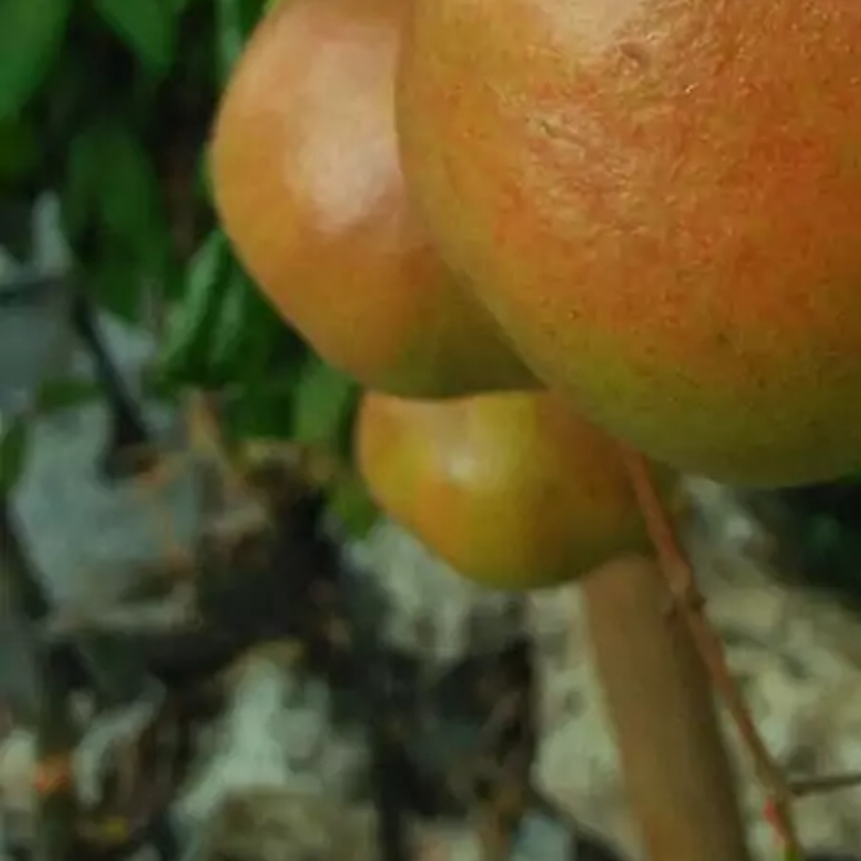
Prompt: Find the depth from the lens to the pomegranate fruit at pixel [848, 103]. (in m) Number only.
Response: 0.275

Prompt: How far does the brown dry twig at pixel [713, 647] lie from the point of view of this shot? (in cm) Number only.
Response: 38.5

